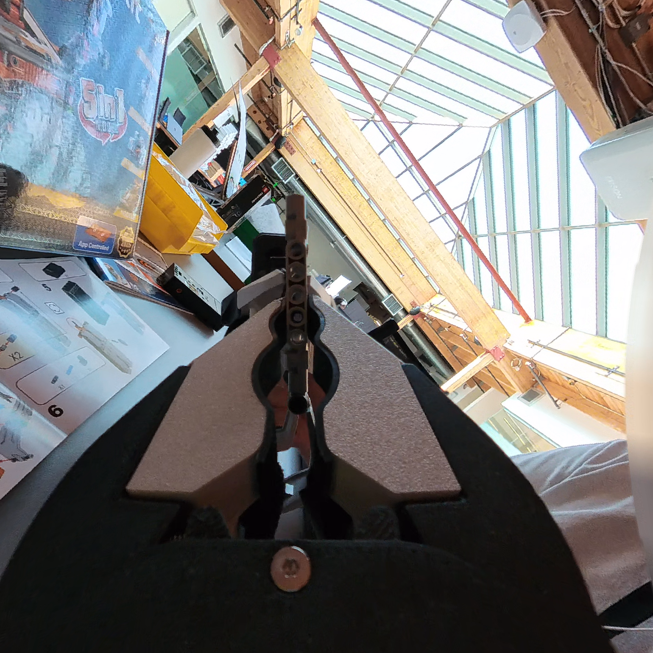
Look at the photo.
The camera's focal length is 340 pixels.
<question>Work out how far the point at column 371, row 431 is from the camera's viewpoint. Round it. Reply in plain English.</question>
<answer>From the lens, the point at column 371, row 431 is about 8 centimetres away.</answer>
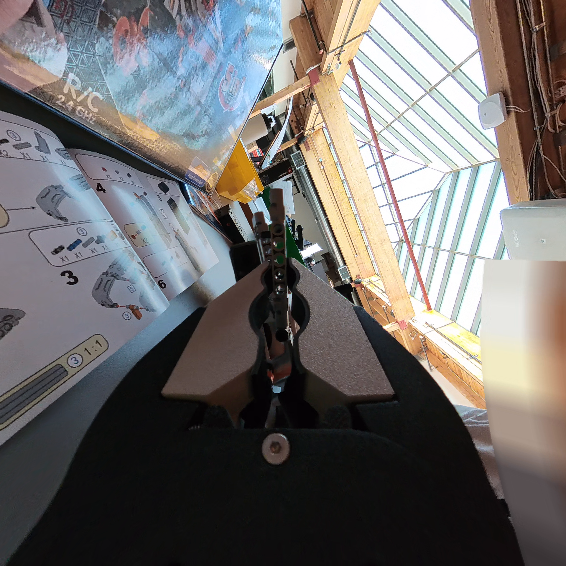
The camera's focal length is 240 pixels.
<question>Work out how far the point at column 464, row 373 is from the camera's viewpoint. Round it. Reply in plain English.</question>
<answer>From the lens, the point at column 464, row 373 is about 491 centimetres away.</answer>
